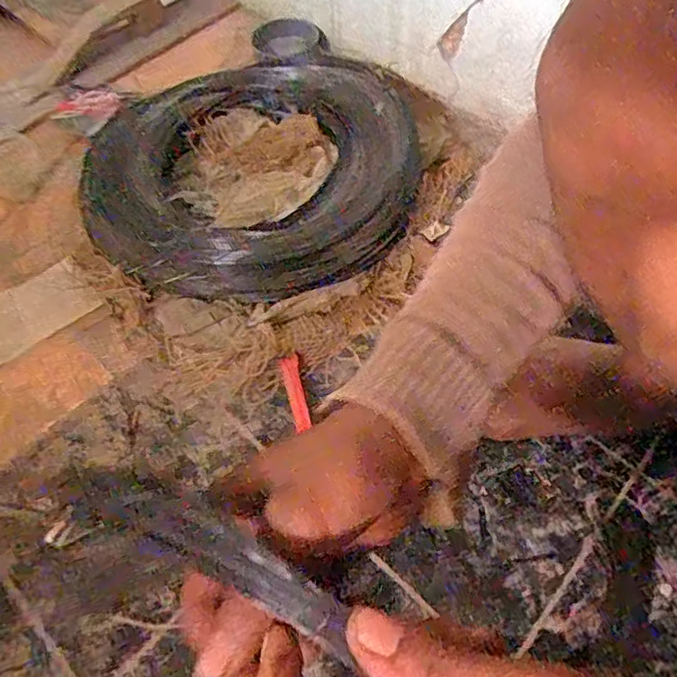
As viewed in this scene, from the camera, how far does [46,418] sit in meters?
0.53

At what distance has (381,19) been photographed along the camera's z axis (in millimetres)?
723

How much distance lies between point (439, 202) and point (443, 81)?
201 mm

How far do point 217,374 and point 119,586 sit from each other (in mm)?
178

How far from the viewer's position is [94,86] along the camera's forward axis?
758 millimetres

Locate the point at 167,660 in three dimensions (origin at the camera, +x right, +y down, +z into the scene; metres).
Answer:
(-0.119, 0.223, 0.431)

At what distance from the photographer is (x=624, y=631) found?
1.413ft

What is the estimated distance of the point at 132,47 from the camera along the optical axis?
2.616ft

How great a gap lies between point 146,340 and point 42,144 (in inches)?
12.50

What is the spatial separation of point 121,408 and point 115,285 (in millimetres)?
129

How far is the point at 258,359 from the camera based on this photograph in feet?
1.77

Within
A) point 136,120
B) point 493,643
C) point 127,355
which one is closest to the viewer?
point 493,643

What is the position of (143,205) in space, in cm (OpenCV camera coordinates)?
(-19.7, -13.6, 59.5)

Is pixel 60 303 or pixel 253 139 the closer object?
pixel 60 303

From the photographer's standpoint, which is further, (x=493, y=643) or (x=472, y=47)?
(x=472, y=47)

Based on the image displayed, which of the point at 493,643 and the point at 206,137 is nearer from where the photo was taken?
the point at 493,643

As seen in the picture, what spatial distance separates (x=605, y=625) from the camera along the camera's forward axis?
1.418 ft

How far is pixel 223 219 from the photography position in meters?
0.58

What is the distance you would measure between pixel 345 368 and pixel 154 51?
22.59 inches

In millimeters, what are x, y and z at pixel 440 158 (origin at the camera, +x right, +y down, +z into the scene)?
(117, -207, 656)

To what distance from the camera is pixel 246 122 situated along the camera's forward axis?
2.224ft

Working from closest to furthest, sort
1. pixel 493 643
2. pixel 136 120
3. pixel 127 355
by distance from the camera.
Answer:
1. pixel 493 643
2. pixel 127 355
3. pixel 136 120

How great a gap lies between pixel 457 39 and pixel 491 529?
0.54m
